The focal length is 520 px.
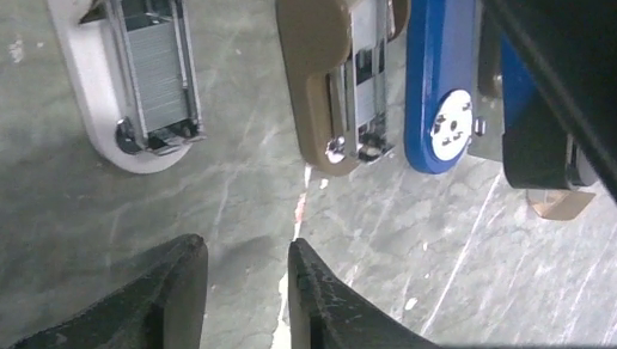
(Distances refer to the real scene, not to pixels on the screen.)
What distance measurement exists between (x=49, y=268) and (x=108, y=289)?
0.059 feet

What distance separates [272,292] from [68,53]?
0.346 feet

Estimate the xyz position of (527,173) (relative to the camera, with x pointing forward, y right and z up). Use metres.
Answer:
(0.178, 0.073, 0.000)

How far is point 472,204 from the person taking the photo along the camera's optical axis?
0.851 feet

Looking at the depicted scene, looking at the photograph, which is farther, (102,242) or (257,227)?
(257,227)

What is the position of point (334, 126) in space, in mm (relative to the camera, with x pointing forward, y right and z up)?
(156, 7, 14)

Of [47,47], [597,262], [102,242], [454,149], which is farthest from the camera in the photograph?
[597,262]

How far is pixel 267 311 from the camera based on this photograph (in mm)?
179

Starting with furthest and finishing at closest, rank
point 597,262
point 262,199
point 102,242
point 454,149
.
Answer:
point 597,262
point 454,149
point 262,199
point 102,242

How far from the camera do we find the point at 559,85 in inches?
3.47

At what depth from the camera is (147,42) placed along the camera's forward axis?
105 mm

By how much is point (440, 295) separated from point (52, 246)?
198 millimetres

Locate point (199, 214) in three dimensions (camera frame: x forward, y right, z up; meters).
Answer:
(0.148, -0.032, -0.012)

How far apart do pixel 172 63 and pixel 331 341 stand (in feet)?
0.224

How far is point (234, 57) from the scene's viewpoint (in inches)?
5.57

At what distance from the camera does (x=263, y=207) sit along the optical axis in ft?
0.539

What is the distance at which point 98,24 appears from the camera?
0.105 metres

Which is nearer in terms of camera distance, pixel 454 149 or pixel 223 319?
pixel 223 319

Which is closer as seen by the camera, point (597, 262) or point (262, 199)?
point (262, 199)

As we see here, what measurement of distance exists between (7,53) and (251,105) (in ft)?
0.218

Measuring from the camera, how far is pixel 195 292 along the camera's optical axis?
0.127m

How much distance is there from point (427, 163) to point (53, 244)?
0.464 feet

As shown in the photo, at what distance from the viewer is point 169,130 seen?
0.382 ft
